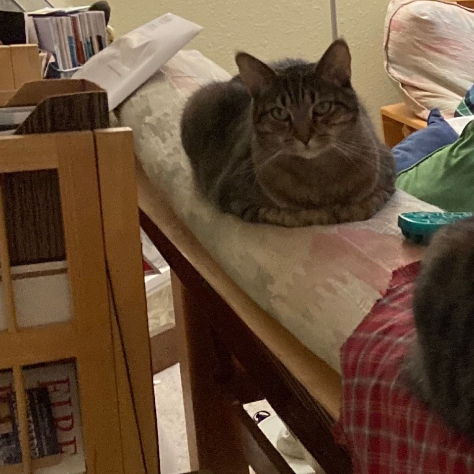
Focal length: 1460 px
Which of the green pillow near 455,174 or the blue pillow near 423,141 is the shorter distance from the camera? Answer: green pillow
